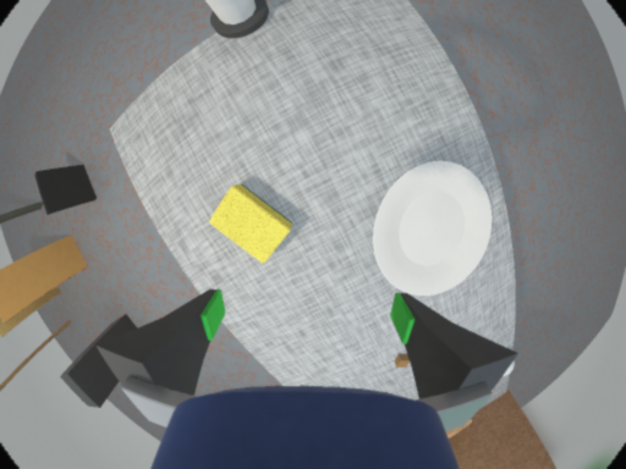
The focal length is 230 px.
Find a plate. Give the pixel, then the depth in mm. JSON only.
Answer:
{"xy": [432, 229], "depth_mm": 331}

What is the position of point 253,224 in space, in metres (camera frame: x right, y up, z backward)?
(-0.077, 0.014, -0.297)

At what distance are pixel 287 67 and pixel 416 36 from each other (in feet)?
0.690

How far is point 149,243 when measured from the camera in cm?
121.4

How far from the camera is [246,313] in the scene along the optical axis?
0.384 m

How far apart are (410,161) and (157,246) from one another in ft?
4.724

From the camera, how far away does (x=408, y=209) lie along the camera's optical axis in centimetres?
32.3

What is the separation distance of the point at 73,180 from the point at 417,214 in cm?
188.0

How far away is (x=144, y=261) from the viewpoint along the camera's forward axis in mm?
1252

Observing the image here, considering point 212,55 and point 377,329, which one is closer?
point 212,55

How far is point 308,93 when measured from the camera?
11.05 inches

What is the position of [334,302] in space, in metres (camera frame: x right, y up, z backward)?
(0.035, -0.112, -0.374)

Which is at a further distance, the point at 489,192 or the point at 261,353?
the point at 261,353

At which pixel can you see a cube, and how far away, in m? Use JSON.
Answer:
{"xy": [401, 360], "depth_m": 0.391}

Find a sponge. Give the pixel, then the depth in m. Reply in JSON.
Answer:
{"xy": [251, 222], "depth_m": 0.297}

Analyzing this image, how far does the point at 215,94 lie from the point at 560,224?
234.1 centimetres

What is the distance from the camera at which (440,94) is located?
27.3cm

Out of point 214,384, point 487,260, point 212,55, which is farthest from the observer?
point 214,384

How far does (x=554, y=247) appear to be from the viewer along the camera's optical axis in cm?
119.6

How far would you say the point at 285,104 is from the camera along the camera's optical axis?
11.24 inches
